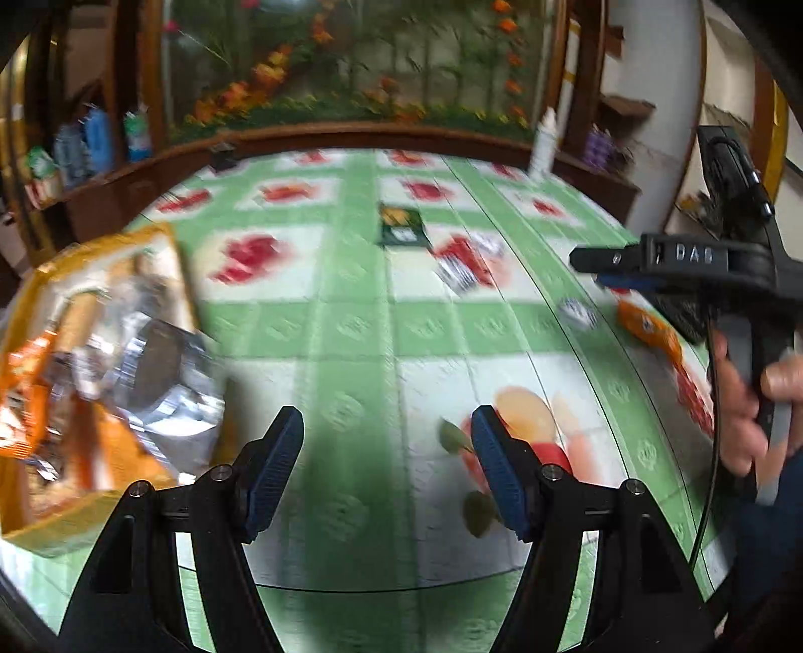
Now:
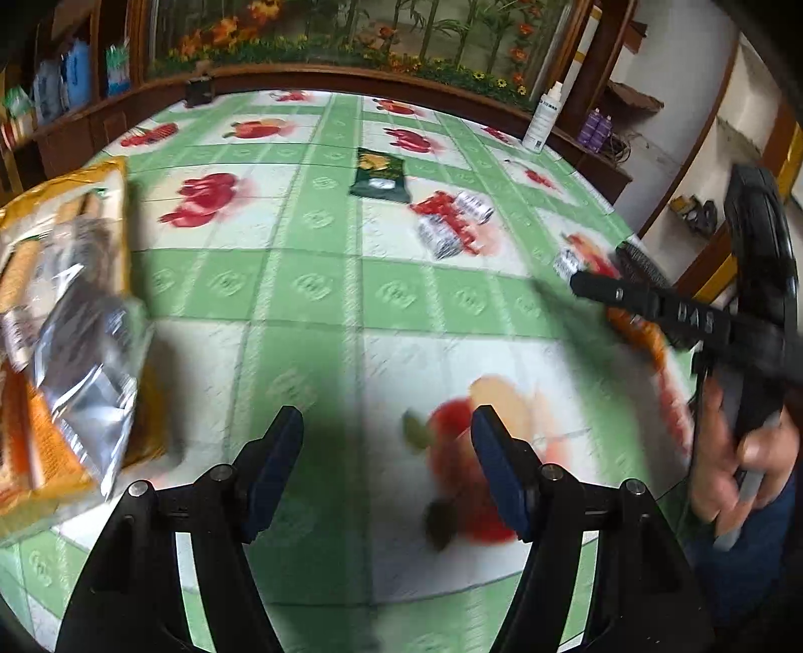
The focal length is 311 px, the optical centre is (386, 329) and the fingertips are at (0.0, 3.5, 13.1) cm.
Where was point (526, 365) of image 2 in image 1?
[544, 375]
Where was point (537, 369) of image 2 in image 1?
[555, 377]
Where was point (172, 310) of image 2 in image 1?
[234, 351]
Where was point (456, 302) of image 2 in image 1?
[477, 329]
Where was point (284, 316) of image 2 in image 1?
[331, 352]
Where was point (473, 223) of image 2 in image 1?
[486, 260]
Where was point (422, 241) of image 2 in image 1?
[443, 281]
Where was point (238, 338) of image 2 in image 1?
[293, 372]
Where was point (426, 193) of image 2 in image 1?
[443, 237]
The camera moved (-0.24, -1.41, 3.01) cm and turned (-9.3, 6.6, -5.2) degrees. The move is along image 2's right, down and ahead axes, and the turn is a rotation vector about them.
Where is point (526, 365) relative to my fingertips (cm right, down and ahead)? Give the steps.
Match in image 1: (544, 375)
Lens distortion: too large to triangulate
Depth by eye: about 17.6 cm
Right of the camera: about 8.6 cm
Down from the camera: about 2.2 cm
Offset = (right, down, depth) - fingertips = (8.6, 2.2, 17.6) - (0.0, 3.5, 13.1) = (8.6, -1.3, 4.5) cm
Between the fingers? no
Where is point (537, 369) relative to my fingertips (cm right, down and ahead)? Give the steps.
Match in image 1: (555, 377)
Lens distortion: too large to triangulate
Depth by eye: about 17.6 cm
Right of the camera: about 9.4 cm
Down from the camera: about 2.5 cm
Offset = (right, down, depth) - fingertips = (9.4, 2.5, 17.6) - (0.0, 3.5, 13.1) = (9.4, -1.0, 4.5) cm
Between the fingers? no
